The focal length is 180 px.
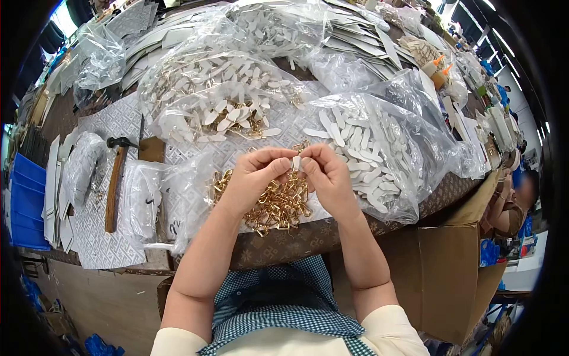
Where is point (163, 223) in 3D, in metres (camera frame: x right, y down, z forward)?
(-0.238, 0.096, 0.314)

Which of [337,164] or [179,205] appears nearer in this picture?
[337,164]

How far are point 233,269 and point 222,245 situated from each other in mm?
84

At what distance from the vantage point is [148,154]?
1.130ft

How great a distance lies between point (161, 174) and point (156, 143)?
0.125 m

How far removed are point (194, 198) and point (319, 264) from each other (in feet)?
1.241

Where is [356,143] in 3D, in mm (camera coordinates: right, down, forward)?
(181, -78, 387)

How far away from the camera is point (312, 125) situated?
0.407 meters

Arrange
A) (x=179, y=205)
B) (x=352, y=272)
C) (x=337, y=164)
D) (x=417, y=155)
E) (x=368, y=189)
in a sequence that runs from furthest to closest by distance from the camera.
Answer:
(x=417, y=155), (x=368, y=189), (x=179, y=205), (x=352, y=272), (x=337, y=164)

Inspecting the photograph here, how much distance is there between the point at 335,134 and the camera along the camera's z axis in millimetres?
393

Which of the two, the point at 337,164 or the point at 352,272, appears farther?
the point at 352,272

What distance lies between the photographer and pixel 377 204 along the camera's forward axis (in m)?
0.360

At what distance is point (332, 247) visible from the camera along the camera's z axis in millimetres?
343

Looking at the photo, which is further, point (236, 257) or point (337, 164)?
point (236, 257)

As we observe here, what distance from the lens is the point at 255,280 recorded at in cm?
43.3

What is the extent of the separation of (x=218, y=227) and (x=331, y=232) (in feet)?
0.724

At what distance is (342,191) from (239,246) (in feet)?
0.703

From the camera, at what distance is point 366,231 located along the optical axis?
264 millimetres

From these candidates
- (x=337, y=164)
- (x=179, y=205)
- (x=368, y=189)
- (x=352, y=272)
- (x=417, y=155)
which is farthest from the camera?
(x=417, y=155)

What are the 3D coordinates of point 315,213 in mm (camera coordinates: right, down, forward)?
(76, 72, 352)

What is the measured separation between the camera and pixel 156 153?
0.348 meters

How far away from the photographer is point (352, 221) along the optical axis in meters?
0.262

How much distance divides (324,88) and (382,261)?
1.440ft
